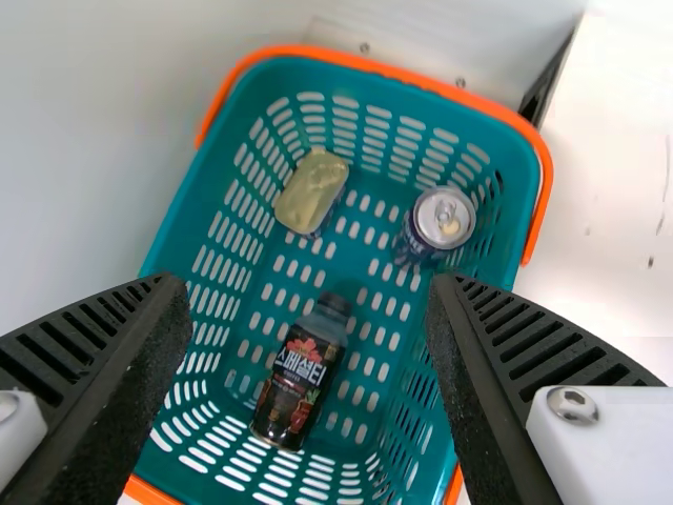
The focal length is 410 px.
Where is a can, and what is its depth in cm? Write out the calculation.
Location: (437, 225)
Edges: (410, 210), (450, 250)
Apparent span = √((450 − 410)² + (250 − 210)²) = 57 px
Actual span ≈ 4.8 cm
Depth = focal length × actual span ÷ apparent span = 410 × 4.8 ÷ 57 = 34.5 cm
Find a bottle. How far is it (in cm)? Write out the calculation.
Location: (309, 357)
Edges: (272, 443), (336, 294)
Apparent span = √((336 − 272)² + (443 − 294)²) = 162 px
Actual span ≈ 16.0 cm
Depth = focal length × actual span ÷ apparent span = 410 × 16.0 ÷ 162 = 40.5 cm
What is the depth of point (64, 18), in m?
0.267
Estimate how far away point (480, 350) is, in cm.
8.8
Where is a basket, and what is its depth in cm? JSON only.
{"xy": [380, 446], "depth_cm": 42.4}
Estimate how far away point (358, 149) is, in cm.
46.5
